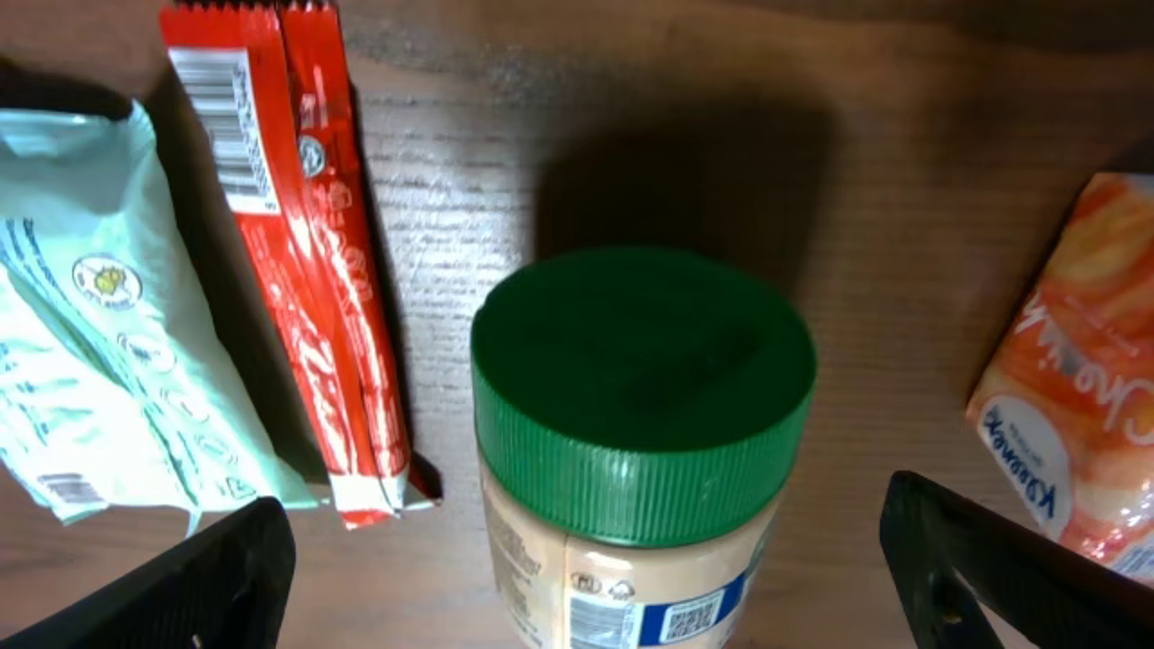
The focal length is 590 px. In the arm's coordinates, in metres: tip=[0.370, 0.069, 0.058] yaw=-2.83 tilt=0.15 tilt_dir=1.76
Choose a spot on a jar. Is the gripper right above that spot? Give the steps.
Jar: at (646, 363)
Spot straight below the gripper: (571, 512)
Offset right in the picture ~ 0.013 m
Offset up in the picture ~ 0.017 m
Picture right, in the arm's axes = (cos(yaw), sin(yaw)) = (cos(-2.83), sin(-2.83)) = (-0.952, -0.307)
Picture up, in the arm's axes = (-sin(yaw), cos(yaw)) = (0.307, -0.952)
Move = offset right * picture right + offset up * picture up = 0.013 * (-0.952, -0.307) + 0.017 * (0.307, -0.952) = (-0.007, -0.020) m
Target = tip + move = (0.370, 0.069) + (-0.007, -0.020) = (0.363, 0.049) m
Length of the move = sqrt((-0.007)**2 + (-0.020)**2) = 0.021 m
Lined up (within 0.02 m)? 0.021 >= 0.02, so no
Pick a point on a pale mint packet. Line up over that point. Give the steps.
Pale mint packet: at (130, 424)
Spot straight below the gripper: (571, 512)
Offset right in the picture ~ -0.118 m
Offset up in the picture ~ -0.027 m, after correcting for the viewing angle (in raw pixels, the point is above the landing spot)
Picture right, in the arm's axes = (cos(yaw), sin(yaw)) = (cos(-2.83), sin(-2.83)) = (-0.952, -0.307)
Picture up, in the arm's axes = (-sin(yaw), cos(yaw)) = (0.307, -0.952)
Move = offset right * picture right + offset up * picture up = -0.118 * (-0.952, -0.307) + (-0.027) * (0.307, -0.952) = (0.104, 0.062) m
Target = tip + move = (0.370, 0.069) + (0.104, 0.062) = (0.474, 0.131) m
Length of the move = sqrt(0.104**2 + 0.062**2) = 0.121 m
Lined up already (within 0.02 m)? 0.121 >= 0.02, so no
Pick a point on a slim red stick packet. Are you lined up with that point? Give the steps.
Slim red stick packet: at (258, 54)
Spot straight below the gripper: (571, 512)
Offset right in the picture ~ -0.062 m
Offset up in the picture ~ 0.062 m
Picture right, in the arm's axes = (cos(yaw), sin(yaw)) = (cos(-2.83), sin(-2.83)) = (-0.952, -0.307)
Picture up, in the arm's axes = (-sin(yaw), cos(yaw)) = (0.307, -0.952)
Move = offset right * picture right + offset up * picture up = -0.062 * (-0.952, -0.307) + 0.062 * (0.307, -0.952) = (0.078, -0.040) m
Target = tip + move = (0.370, 0.069) + (0.078, -0.040) = (0.448, 0.029) m
Length of the move = sqrt(0.078**2 + (-0.040)**2) = 0.088 m
Lined up (within 0.02 m)? 0.088 >= 0.02, so no
